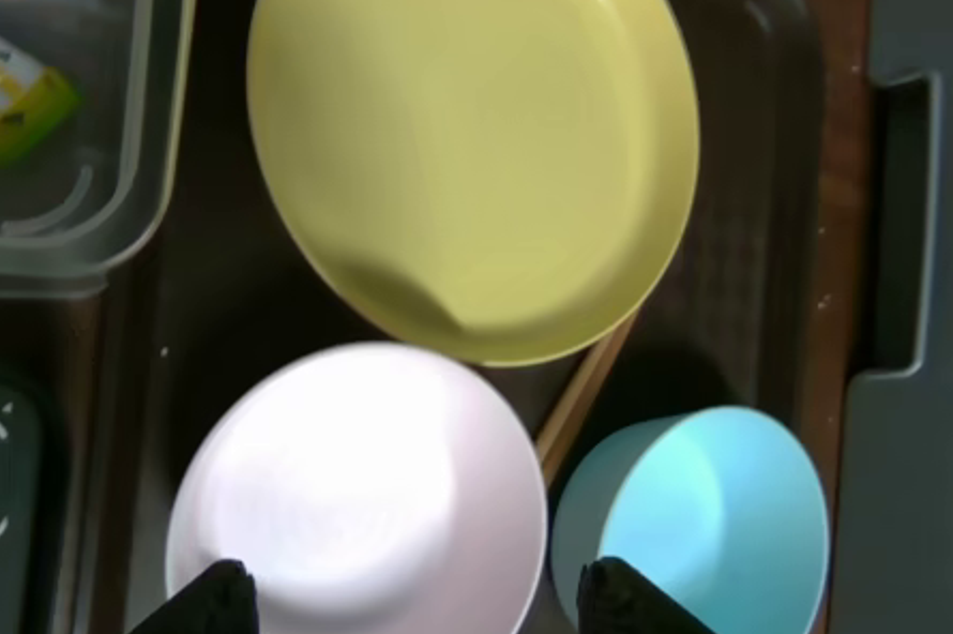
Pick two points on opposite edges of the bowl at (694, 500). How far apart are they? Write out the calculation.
Actual size ~ 11.4 cm
Edges: (566, 489), (828, 561)
Size in pixels = sqrt((828 - 566)**2 + (561 - 489)**2) = 272 px
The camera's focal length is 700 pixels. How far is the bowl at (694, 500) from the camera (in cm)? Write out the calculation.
Depth = focal length * actual size / size in pixels = 700 * 11.4 / 272 = 29.3 cm
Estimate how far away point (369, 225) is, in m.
0.251
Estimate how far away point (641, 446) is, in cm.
25.8
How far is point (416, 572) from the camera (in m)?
0.258
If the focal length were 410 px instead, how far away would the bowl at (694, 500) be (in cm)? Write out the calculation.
Depth = focal length * actual size / size in pixels = 410 * 11.4 / 272 = 17.2 cm
